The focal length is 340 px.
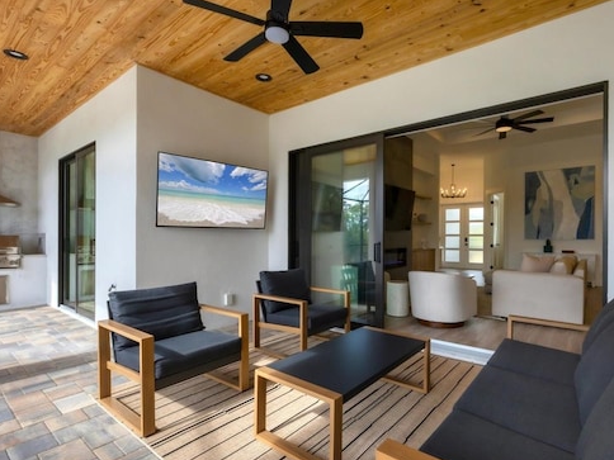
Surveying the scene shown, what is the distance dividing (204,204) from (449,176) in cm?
782

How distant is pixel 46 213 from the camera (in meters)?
6.11

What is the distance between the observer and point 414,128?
3.49 m

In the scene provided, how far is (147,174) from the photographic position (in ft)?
12.2

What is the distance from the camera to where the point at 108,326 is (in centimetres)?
244

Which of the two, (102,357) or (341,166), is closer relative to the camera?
(102,357)

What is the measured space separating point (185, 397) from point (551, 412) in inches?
89.6

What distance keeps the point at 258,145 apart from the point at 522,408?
424 centimetres

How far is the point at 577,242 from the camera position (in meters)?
6.65

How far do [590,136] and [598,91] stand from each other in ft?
18.3

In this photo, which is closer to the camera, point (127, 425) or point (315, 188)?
point (127, 425)

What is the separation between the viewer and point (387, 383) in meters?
2.65

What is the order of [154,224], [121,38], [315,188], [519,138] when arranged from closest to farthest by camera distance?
[121,38] < [154,224] < [315,188] < [519,138]

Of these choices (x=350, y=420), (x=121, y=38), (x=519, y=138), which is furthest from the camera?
(x=519, y=138)

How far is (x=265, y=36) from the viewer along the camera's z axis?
2323 mm

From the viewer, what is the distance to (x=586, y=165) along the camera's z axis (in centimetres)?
656

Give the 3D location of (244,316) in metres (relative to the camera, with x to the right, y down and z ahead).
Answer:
(-0.46, 0.66, 2.67)

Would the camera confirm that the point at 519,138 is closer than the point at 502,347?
No

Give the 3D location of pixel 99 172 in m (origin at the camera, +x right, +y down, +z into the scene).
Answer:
(-2.43, -0.68, 4.33)

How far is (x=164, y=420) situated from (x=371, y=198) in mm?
2807

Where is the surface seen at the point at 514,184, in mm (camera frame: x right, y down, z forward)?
(4840, -1060, 7508)

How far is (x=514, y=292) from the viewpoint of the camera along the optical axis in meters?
4.13

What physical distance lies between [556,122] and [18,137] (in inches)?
377
